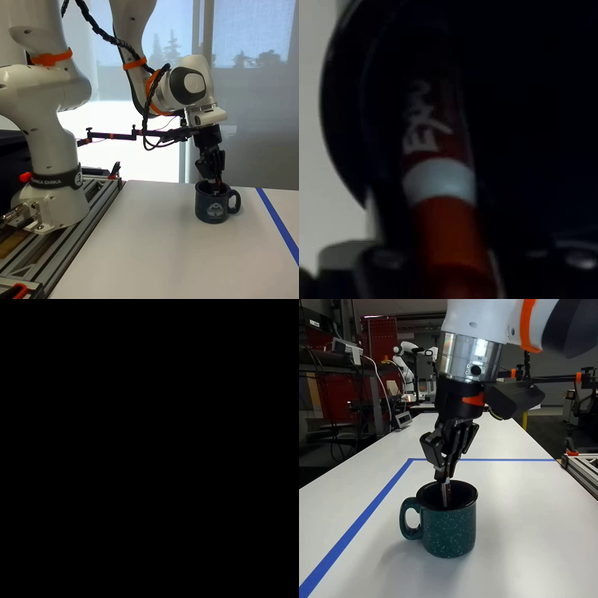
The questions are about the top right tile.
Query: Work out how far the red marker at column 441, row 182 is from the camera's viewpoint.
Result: approx. 0.167 m
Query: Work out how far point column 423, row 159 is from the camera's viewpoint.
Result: approx. 0.174 m
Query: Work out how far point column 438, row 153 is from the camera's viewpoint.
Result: approx. 0.175 m
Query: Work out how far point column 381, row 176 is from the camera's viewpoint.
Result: approx. 0.182 m
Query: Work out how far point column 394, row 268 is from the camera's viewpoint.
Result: approx. 0.126 m
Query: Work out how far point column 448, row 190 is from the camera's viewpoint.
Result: approx. 0.165 m
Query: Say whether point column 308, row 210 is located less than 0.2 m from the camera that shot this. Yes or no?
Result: no
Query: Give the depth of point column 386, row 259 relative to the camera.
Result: approx. 0.128 m
